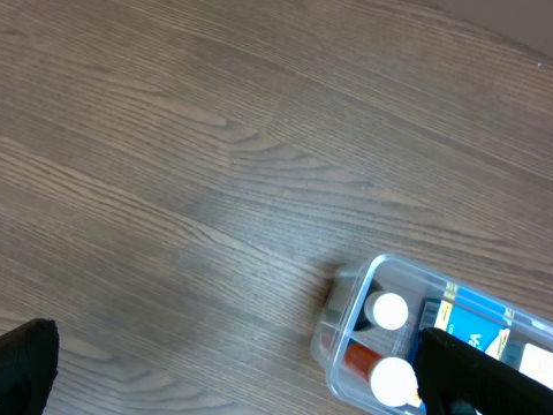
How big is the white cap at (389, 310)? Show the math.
Actual size ~ 3.4 cm
Edge pixels: (365, 310), (408, 310)
Size in the image = 408 - 365 = 43 px
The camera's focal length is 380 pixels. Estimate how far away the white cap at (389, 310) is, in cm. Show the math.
Distance from the camera = focal length * actual size / size in the image = 380 * 3.4 / 43 = 30.0 cm
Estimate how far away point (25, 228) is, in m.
0.397
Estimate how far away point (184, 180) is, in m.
0.421
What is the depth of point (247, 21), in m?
0.455
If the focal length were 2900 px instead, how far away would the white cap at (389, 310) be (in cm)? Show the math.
Distance from the camera = focal length * actual size / size in the image = 2900 * 3.4 / 43 = 229.3 cm
